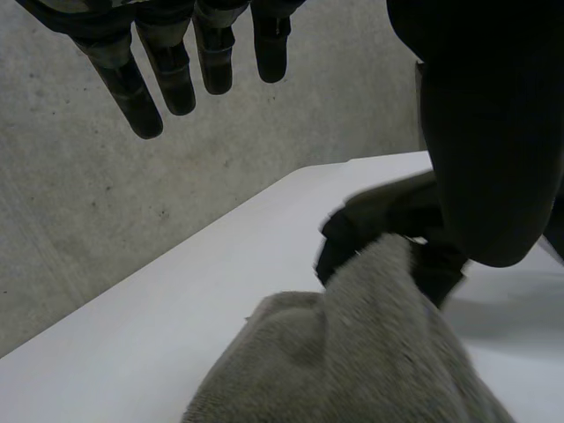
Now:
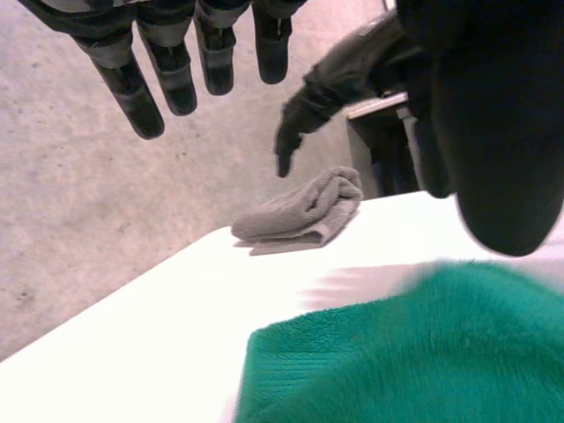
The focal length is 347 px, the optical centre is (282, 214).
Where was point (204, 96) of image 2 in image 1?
[291, 42]
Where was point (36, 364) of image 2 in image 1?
[186, 263]
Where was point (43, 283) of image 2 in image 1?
[174, 204]
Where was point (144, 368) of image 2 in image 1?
[289, 266]
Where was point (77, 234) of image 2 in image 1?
[196, 167]
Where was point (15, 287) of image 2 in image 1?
[157, 206]
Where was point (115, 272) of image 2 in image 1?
[222, 200]
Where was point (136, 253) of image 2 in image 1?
[237, 185]
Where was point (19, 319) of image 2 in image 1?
[161, 231]
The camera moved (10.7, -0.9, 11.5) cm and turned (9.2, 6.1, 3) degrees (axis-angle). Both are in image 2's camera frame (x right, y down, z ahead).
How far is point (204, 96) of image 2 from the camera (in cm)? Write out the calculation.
Match in image 1: (291, 42)
Lens distortion: small
Without the rotation = (291, 42) rotated by (-9.2, -6.1, -3) degrees = (247, 107)
Parallax in x = 247 - 204 = 43 px
Pixels from centre = 247 - 282 = -35 px
Depth = (focal length * move right - pixels from centre * move ahead) / parallax = (347 * 10.7 - (-35) * 11.5) / 43 = (3712.9 - (-402.5)) / 43 = 4115.4 / 43 = 95.7 cm
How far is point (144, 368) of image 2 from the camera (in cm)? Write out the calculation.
Match in image 1: (289, 266)
Lens distortion: small
Without the rotation = (289, 266) rotated by (-9.2, -6.1, -3) degrees = (256, 326)
Parallax in x = 256 - 144 = 112 px
Pixels from centre = 256 - 282 = -26 px
Depth = (focal length * move right - pixels from centre * move ahead) / parallax = (347 * 10.7 - (-26) * 11.5) / 112 = (3712.9 - (-299)) / 112 = 4011.9 / 112 = 35.8 cm
